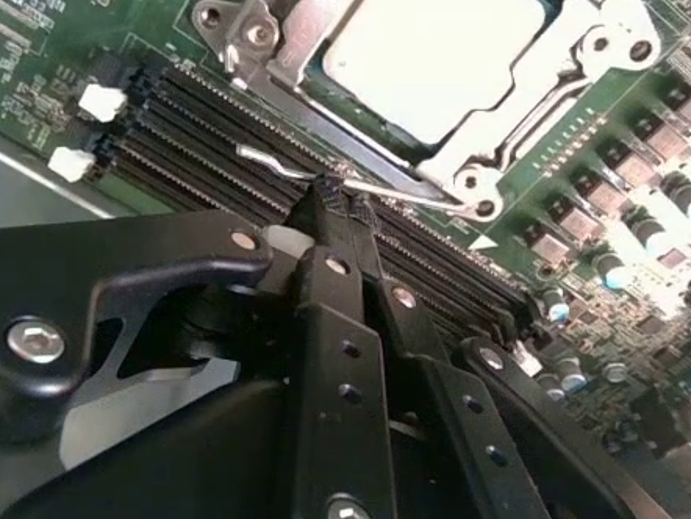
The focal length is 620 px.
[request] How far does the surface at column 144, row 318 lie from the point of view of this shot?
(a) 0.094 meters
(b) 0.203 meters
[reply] a
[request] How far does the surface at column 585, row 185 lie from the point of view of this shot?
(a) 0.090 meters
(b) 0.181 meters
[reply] b
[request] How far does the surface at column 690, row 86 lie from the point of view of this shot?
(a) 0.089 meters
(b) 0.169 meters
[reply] b
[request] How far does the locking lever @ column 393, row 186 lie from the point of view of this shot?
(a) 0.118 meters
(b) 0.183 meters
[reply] b
